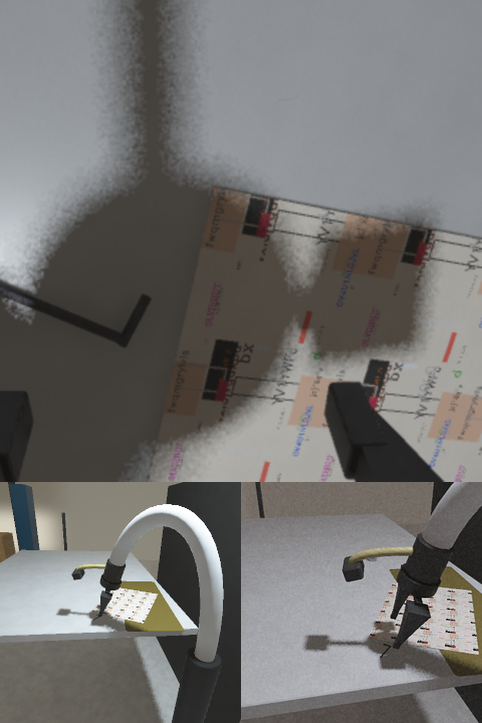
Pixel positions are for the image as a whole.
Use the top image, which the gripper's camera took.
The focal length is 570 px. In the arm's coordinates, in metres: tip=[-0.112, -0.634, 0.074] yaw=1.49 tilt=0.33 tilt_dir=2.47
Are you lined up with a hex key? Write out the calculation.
Hex key: at (72, 317)
Going straight down, the gripper lands at: (159, 355)
Gap right in the picture ~ -0.024 m
Gap up in the picture ~ 0.016 m
Picture right, in the arm's axes = (cos(yaw), sin(yaw)) = (cos(1.49), sin(1.49)) = (0.081, 0.997)
Picture up, in the arm's axes = (-sin(yaw), cos(yaw)) = (-0.997, 0.081)
Move = gap right * picture right + gap up * picture up = -0.024 * (0.081, 0.997) + 0.016 * (-0.997, 0.081) = (-0.018, -0.023) m
Target = tip + move = (-0.112, -0.634) + (-0.018, -0.023) = (-0.130, -0.657) m
Length of the move = sqrt((-0.018)**2 + (-0.023)**2) = 0.029 m
Lined up (within 0.02 m)? 0.029 >= 0.02, so no
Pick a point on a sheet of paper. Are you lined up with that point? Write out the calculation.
Sheet of paper: at (343, 321)
Going straight down, the gripper lands at: (159, 355)
Gap right in the picture ~ 0.058 m
Gap up in the picture ~ 0.006 m
Picture right, in the arm's axes = (cos(yaw), sin(yaw)) = (cos(1.49), sin(1.49)) = (0.081, 0.997)
Picture up, in the arm's axes = (-sin(yaw), cos(yaw)) = (-0.997, 0.081)
Move = gap right * picture right + gap up * picture up = 0.058 * (0.081, 0.997) + 0.006 * (-0.997, 0.081) = (-0.001, 0.058) m
Target = tip + move = (-0.112, -0.634) + (-0.001, 0.058) = (-0.113, -0.576) m
Length of the move = sqrt((-0.001)**2 + 0.058**2) = 0.058 m
Lined up (within 0.02 m)? 0.058 >= 0.02, so no
